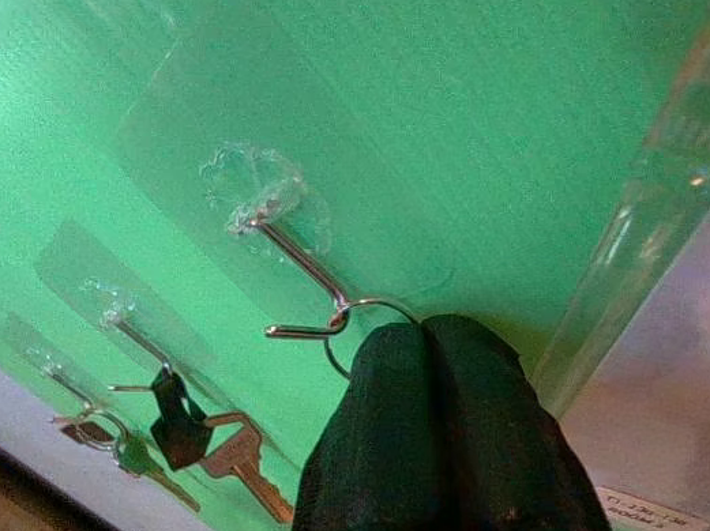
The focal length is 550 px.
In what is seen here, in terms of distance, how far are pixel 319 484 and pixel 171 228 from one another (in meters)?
0.080

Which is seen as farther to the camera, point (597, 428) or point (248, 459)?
point (248, 459)

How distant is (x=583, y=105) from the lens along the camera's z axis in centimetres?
7.0

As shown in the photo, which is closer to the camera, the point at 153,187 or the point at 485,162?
the point at 485,162

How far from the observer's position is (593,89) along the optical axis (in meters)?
0.068

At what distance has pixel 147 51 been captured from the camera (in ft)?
0.318

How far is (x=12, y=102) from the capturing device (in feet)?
0.416

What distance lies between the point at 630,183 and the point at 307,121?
4.9 cm

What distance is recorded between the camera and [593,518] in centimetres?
6.2

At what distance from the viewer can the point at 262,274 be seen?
0.395 feet

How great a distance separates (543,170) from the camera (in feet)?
0.253

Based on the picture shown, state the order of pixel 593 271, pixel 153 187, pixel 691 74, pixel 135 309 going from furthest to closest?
pixel 135 309 → pixel 153 187 → pixel 593 271 → pixel 691 74

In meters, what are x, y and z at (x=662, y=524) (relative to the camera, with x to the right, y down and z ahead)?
(0.066, 0.055, 0.113)

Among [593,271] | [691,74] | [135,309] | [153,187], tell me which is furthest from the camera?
[135,309]

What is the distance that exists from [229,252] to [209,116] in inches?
1.28

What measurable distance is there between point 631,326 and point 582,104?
35mm

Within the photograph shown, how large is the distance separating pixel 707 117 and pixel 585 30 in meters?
0.017

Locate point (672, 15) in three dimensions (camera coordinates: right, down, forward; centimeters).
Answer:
(3.5, -2.7, 6.0)

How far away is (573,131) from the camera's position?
0.236 feet

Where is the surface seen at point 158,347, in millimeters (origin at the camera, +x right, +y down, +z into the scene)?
(-64, 27, 183)

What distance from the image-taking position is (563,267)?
84 millimetres

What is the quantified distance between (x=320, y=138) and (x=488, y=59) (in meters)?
0.030

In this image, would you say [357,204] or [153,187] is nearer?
[357,204]
